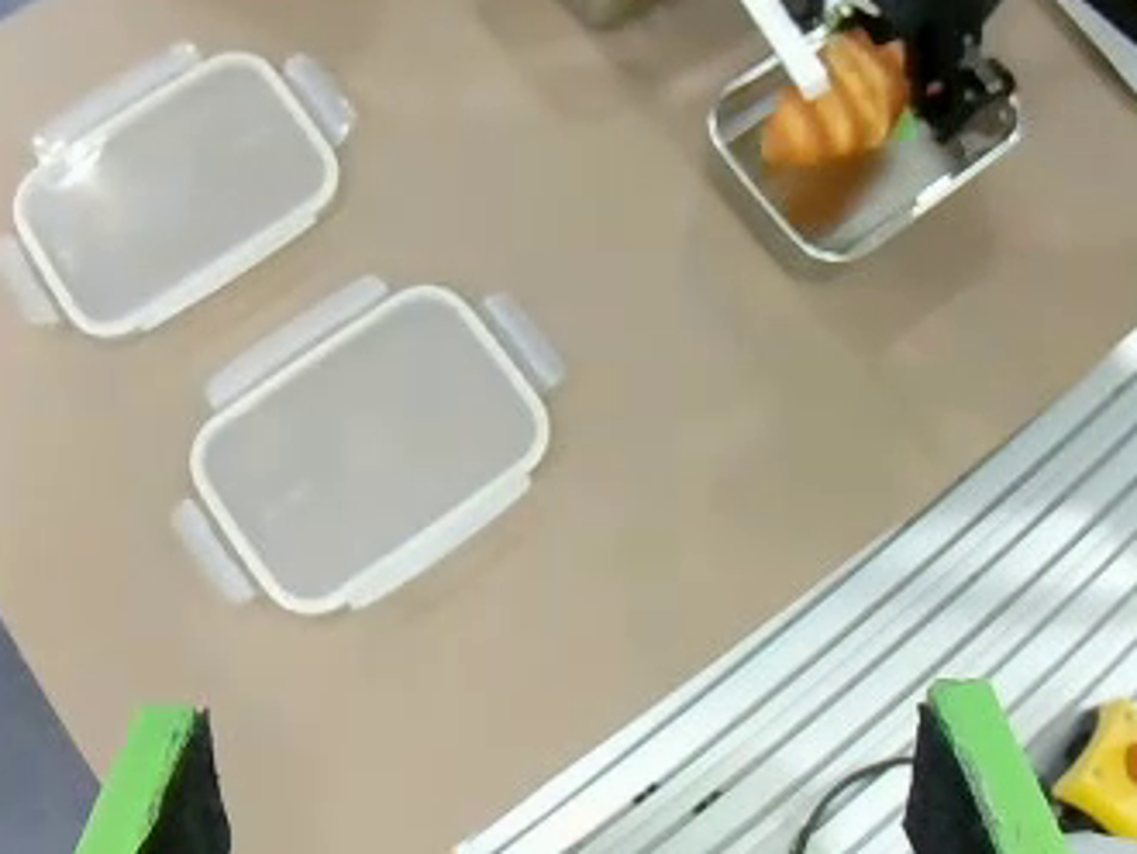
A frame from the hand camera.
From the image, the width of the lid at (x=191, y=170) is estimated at 21.3 centimeters.
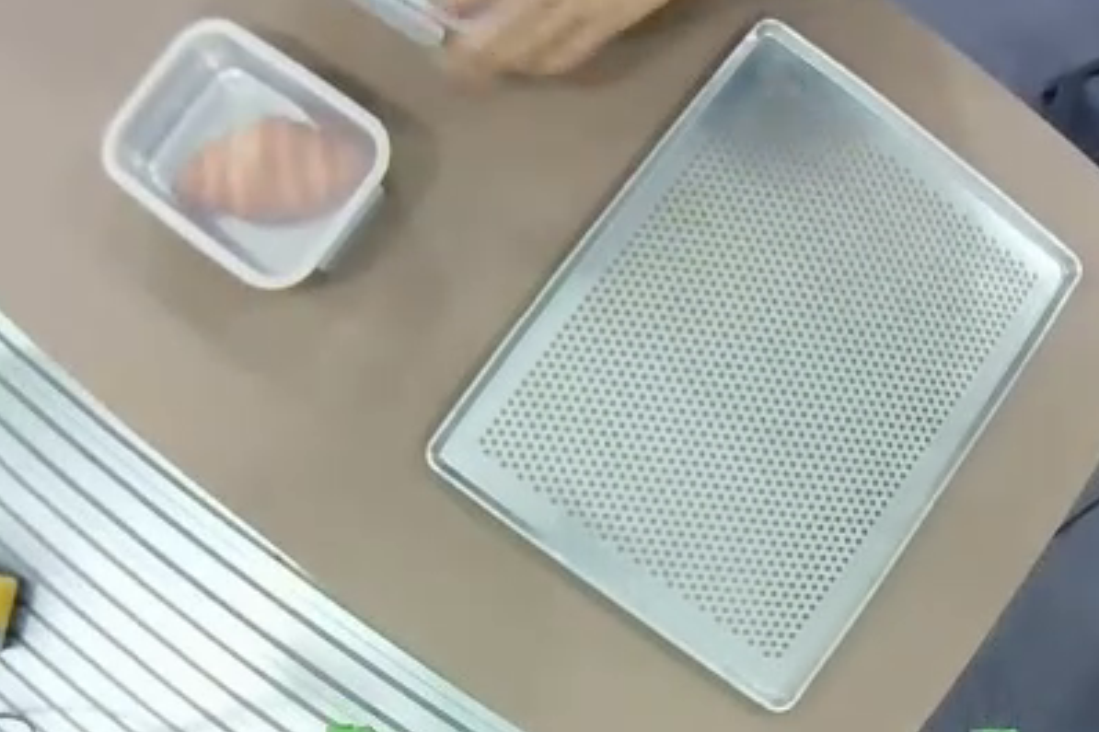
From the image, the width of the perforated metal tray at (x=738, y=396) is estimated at 30.6 centimeters.
